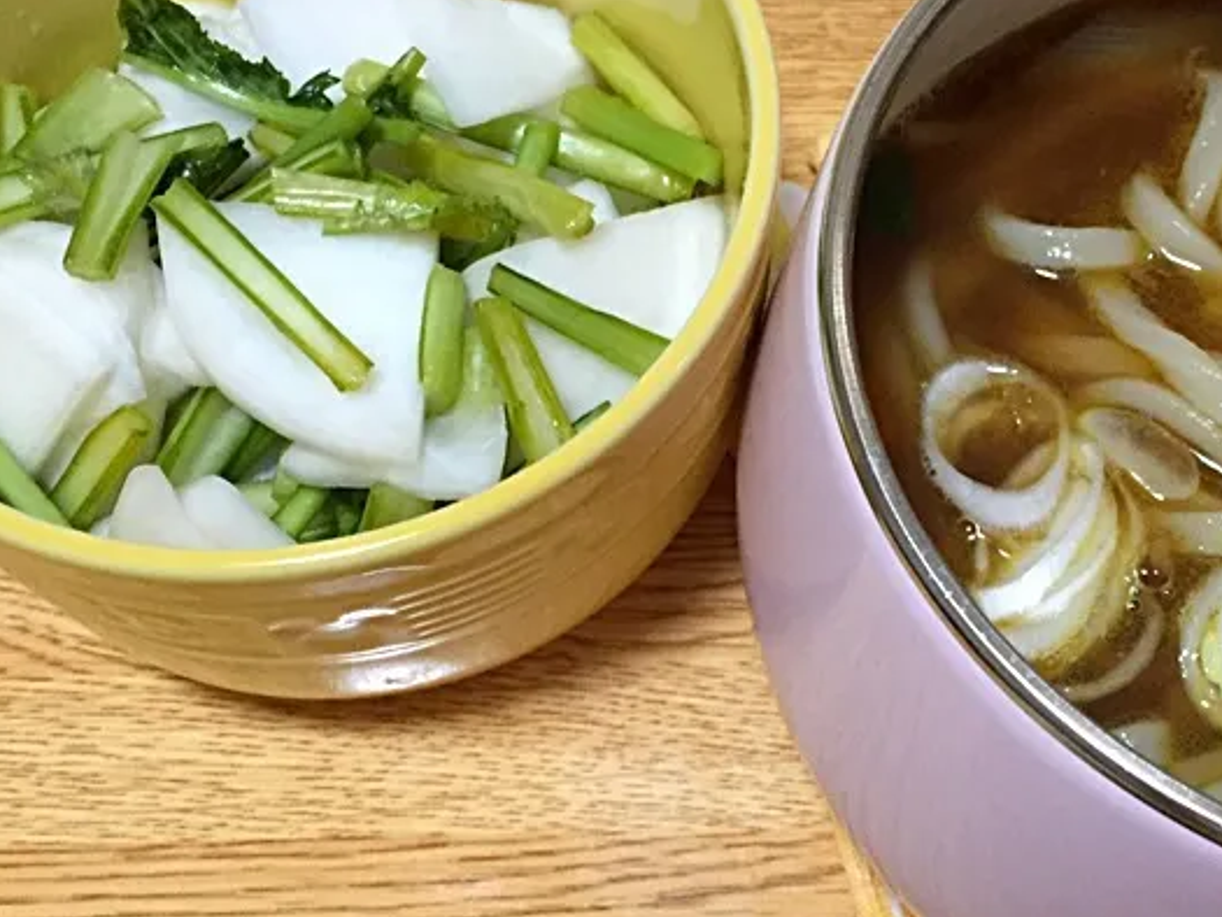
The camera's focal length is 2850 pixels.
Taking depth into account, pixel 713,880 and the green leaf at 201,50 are 0.130 m apart.
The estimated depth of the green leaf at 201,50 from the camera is 0.383 m.
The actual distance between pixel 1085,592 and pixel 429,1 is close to 0.124 m.
